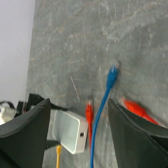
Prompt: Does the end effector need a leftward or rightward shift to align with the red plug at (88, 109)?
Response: Right, as far as I can tell.

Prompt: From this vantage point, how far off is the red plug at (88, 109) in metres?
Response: I'd say 0.285 m.

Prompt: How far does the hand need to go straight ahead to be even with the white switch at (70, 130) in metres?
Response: Approx. 0.040 m.

